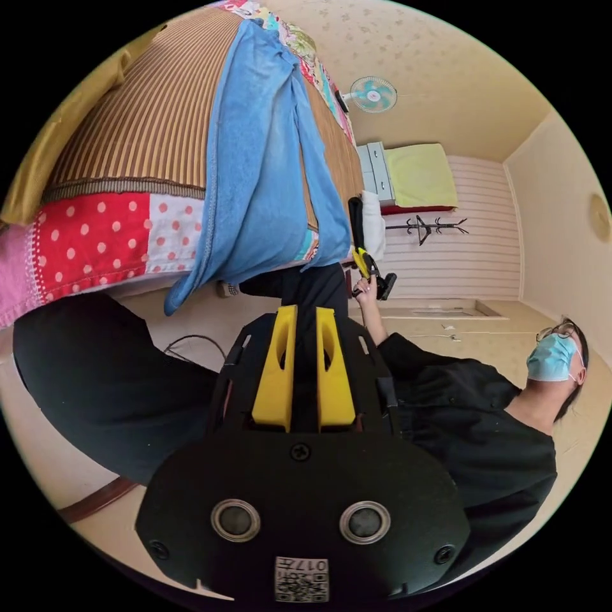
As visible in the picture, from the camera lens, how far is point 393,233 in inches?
109.31

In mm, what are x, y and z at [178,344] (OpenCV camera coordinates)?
(-706, 167, 818)

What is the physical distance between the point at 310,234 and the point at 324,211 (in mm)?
135

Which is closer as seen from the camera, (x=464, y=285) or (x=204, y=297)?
(x=204, y=297)

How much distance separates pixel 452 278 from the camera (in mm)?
2596

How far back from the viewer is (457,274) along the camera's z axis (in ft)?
8.267

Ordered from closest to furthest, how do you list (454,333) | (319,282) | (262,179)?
(262,179) → (319,282) → (454,333)

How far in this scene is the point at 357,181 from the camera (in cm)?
119.2

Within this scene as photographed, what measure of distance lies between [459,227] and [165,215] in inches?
143.78

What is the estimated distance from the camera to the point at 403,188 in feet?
7.098

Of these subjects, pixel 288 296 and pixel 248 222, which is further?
pixel 288 296

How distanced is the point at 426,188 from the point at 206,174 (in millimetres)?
3185

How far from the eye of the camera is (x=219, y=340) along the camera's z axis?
3.502ft

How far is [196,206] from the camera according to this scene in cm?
18.9

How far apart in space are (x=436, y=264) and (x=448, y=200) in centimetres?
113.9

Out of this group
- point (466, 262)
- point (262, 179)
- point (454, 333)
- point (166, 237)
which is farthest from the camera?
point (466, 262)

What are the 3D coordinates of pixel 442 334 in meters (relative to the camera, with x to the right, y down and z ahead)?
(1.483, 0.229, 1.665)

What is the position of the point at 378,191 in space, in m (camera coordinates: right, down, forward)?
(1.050, -1.844, 2.239)

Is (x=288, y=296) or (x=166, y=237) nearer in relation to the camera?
(x=166, y=237)

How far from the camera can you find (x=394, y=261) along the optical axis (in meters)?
2.963

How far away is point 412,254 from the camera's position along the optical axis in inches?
109.04

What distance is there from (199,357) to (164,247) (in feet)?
3.145

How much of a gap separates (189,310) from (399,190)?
3.105m
